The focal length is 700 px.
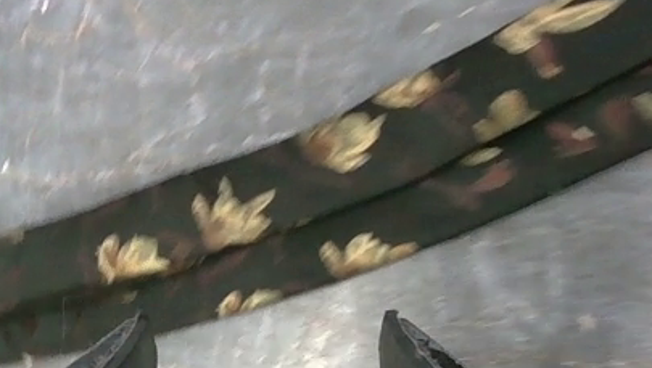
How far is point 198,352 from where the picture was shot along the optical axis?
0.25 m

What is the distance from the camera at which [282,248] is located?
242 millimetres

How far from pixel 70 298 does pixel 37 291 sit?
14mm

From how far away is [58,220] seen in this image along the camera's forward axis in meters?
0.28

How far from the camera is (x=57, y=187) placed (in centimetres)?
28.7

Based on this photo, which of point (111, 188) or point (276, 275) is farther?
point (111, 188)

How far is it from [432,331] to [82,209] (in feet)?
0.49

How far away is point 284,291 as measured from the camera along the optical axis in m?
0.24

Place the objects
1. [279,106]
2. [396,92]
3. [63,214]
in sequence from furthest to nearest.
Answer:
1. [63,214]
2. [279,106]
3. [396,92]

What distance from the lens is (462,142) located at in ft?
0.73

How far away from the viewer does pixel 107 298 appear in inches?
10.35

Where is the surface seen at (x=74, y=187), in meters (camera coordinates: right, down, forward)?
(-0.105, 0.001, 0.284)

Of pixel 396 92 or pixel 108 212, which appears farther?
pixel 108 212

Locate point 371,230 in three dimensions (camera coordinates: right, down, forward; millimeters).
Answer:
(15, 16, 234)

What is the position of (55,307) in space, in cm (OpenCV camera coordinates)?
(-10.9, 5.0, 27.0)

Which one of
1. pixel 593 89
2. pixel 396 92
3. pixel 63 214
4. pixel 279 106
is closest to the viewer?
pixel 593 89

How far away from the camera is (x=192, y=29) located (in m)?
0.28

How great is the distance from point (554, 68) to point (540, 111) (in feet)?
0.04

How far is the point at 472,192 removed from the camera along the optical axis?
22.6cm

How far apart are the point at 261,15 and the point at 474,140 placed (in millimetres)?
100

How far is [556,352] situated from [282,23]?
151 mm

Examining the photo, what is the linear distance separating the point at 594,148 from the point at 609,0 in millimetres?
44
